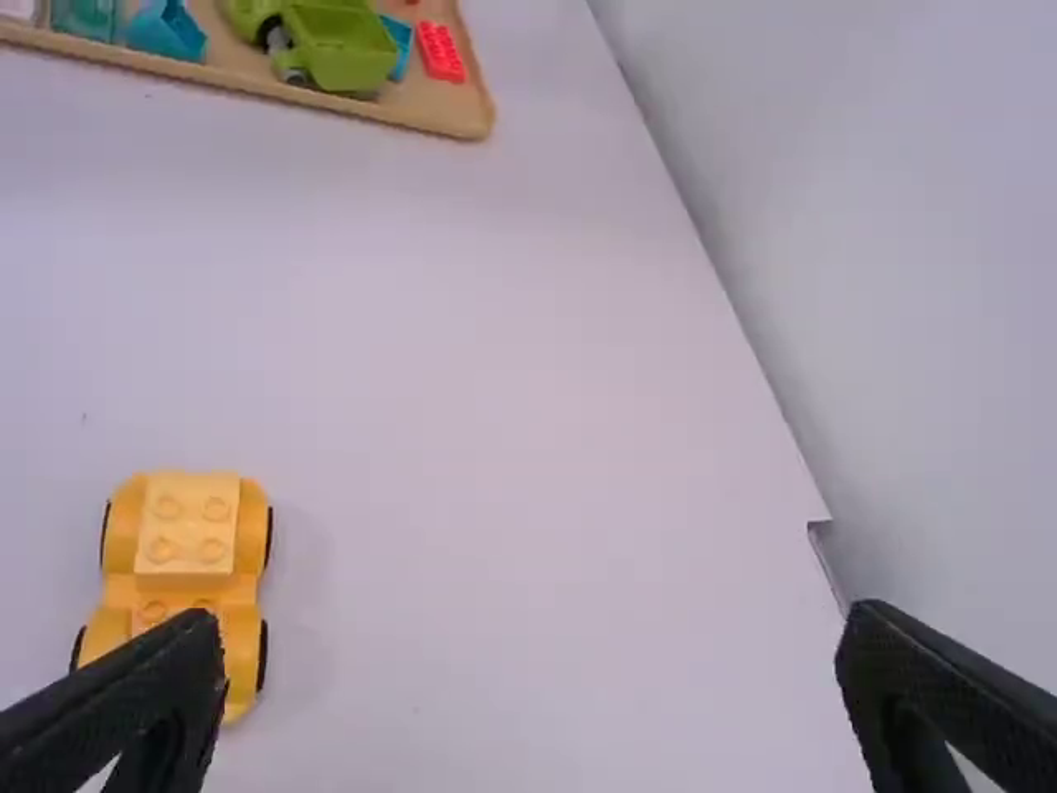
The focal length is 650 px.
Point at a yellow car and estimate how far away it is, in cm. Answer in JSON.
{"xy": [185, 544], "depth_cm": 23.3}
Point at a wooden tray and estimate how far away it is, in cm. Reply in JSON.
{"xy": [423, 103], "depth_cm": 50.6}
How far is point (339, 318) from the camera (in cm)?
36.5
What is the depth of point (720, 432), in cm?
45.1
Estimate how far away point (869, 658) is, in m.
0.09
